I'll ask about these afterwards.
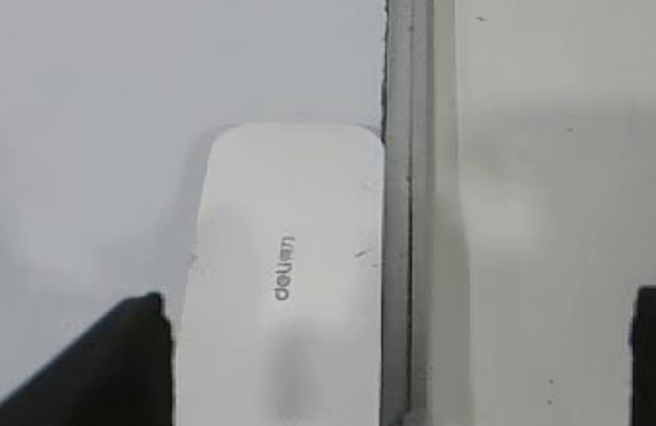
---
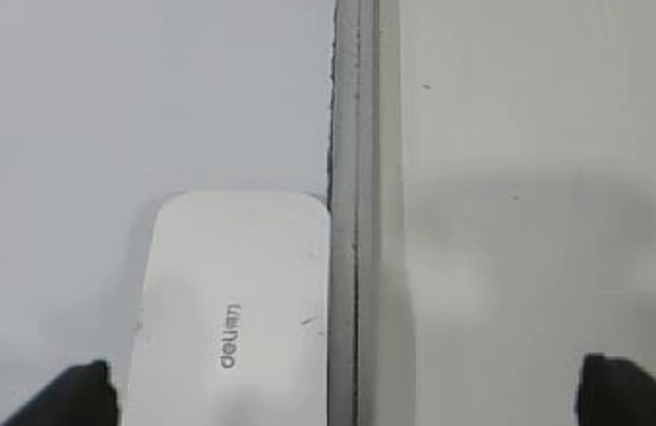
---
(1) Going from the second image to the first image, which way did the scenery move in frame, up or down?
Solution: Up
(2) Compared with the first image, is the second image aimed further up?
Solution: Yes
